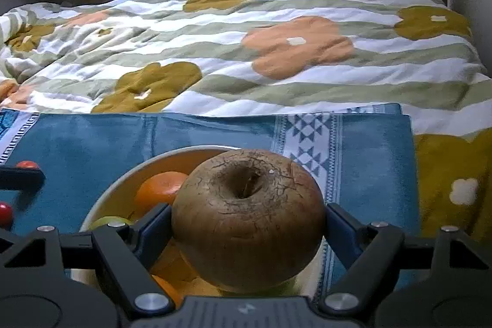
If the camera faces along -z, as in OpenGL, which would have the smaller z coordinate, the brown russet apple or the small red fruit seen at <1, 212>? the small red fruit
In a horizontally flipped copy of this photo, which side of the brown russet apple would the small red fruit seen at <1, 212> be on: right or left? right
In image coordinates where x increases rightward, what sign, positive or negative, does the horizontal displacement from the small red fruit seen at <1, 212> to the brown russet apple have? positive
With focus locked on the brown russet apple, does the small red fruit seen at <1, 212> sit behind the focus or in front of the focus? behind the focus
